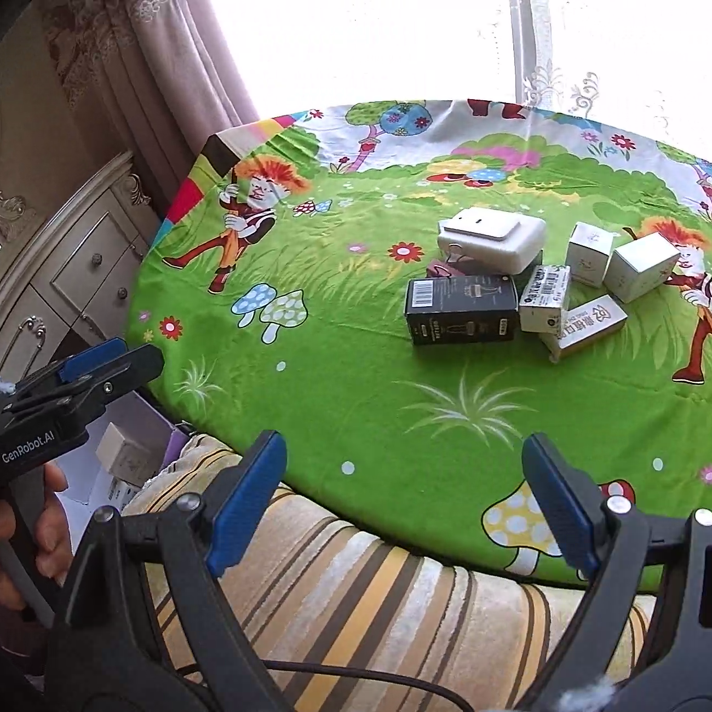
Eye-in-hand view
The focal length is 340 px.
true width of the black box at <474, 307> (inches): 2.0
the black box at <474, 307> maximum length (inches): 3.2
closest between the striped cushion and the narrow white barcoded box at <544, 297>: striped cushion
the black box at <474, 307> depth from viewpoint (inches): 9.5
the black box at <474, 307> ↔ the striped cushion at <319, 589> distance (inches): 8.2
